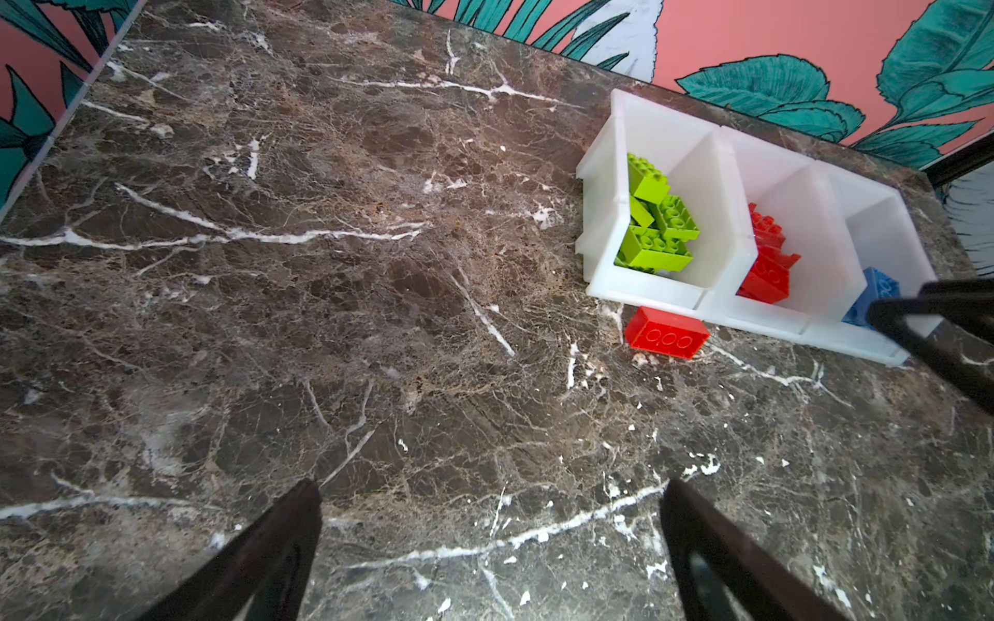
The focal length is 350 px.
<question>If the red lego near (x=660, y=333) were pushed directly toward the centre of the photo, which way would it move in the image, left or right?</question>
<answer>left</answer>
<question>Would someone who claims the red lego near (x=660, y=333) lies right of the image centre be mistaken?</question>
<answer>no</answer>
